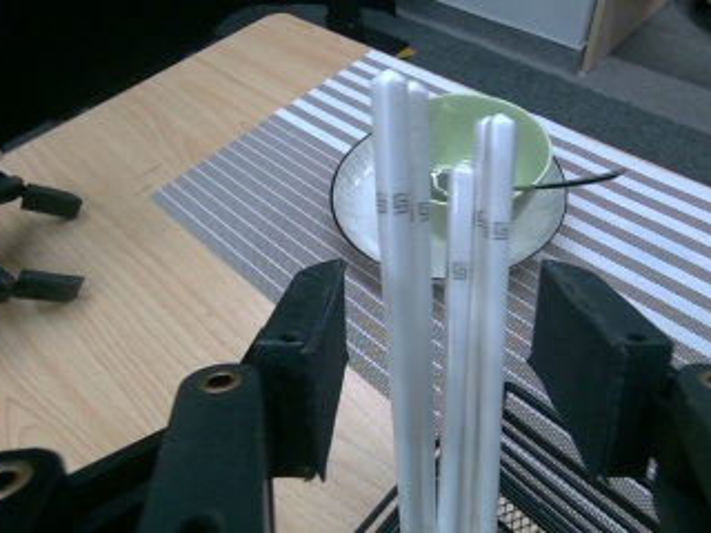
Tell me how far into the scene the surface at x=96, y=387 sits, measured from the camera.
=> 34.3 cm
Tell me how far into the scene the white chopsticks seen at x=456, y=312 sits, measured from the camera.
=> 15.0 cm
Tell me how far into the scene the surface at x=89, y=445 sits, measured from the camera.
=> 31.9 cm
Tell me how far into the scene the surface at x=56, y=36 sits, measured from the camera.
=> 135.5 cm
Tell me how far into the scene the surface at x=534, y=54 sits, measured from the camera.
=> 152.6 cm
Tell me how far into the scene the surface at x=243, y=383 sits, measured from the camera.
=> 6.8 cm
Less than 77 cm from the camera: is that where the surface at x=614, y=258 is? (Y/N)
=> Y
